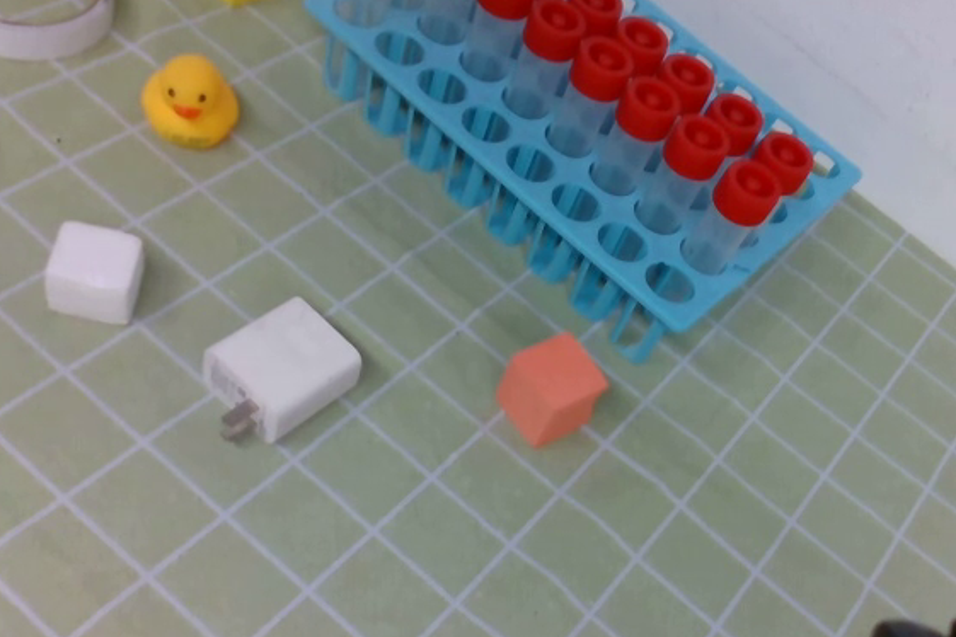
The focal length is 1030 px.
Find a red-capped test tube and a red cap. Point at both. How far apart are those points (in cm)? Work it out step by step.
Red-capped test tube: pixel (554, 31), depth: about 48.8 cm
Red cap: pixel (598, 72), depth: about 48.3 cm
Offset in the image plane: about 2.9 cm
Depth offset = 48.8 - 48.3 = 0.5 cm
Straight-line distance = sqrt(offset in the image plane^2 + depth offset^2) = sqrt(2.9^2 + 0.5^2) = 2.9 cm
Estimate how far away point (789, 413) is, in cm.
54.4
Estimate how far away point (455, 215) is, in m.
0.542
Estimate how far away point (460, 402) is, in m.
0.482
